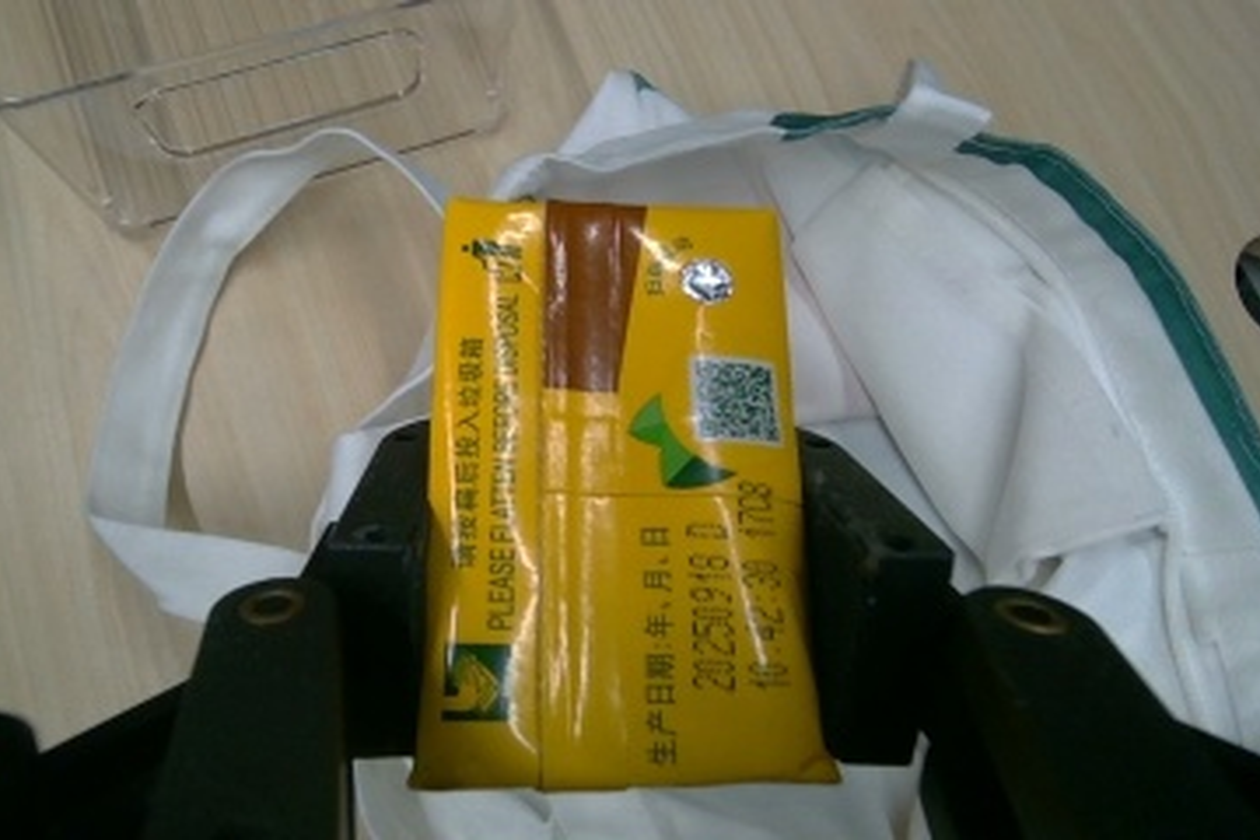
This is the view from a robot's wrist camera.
<question>Based on the image, is the yellow drink carton at (x=610, y=509) less than 0.7 inches across?
A. Yes B. No</question>
<answer>B</answer>
<question>The yellow drink carton at (x=610, y=509) stays where it is. Does the crumpled white cloth bag at (x=992, y=351) need to be moved left or right to reach it?
A. left B. right</question>
<answer>A</answer>
<question>Moving the crumpled white cloth bag at (x=992, y=351) toward the yellow drink carton at (x=610, y=509): up or down, as seen in the picture?
A. down B. up</question>
<answer>A</answer>
